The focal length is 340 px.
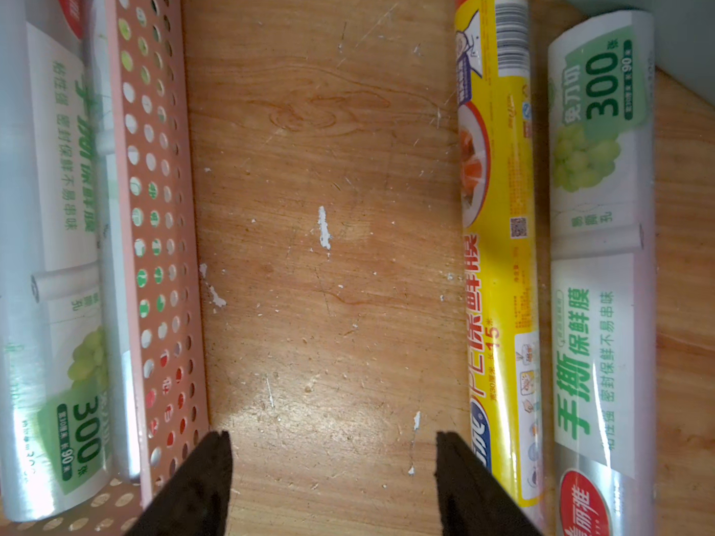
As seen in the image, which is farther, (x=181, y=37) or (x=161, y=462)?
(x=181, y=37)

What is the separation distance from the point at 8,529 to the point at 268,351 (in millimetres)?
158

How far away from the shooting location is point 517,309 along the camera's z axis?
19.7cm

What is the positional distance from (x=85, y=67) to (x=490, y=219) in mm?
240

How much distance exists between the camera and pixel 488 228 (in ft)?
0.649

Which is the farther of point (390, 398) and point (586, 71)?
point (390, 398)

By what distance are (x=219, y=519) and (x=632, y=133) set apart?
0.235m

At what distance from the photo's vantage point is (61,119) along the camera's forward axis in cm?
16.8

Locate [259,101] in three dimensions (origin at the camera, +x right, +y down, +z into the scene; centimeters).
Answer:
(-6.9, -10.8, 23.3)

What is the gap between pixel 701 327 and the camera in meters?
0.236

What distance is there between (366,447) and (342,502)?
42 millimetres

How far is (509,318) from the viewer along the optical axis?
19.7cm

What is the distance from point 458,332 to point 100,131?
248 mm

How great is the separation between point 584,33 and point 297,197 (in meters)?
0.184

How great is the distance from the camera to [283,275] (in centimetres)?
24.0

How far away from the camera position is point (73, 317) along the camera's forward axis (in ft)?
0.571

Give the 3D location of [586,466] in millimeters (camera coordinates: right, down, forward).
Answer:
(128, 103, 202)

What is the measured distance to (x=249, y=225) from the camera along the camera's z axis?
0.239 m

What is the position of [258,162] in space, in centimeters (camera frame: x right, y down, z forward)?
(-7.0, -6.9, 23.6)

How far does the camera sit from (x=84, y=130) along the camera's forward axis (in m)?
0.181
